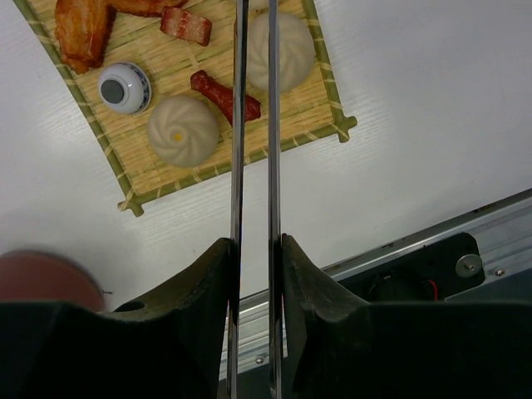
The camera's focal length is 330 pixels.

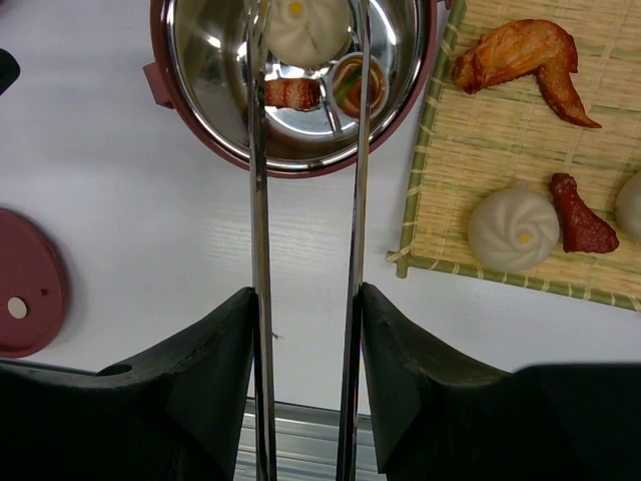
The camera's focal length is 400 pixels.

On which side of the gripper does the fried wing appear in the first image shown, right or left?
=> left
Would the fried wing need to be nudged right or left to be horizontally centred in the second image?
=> left
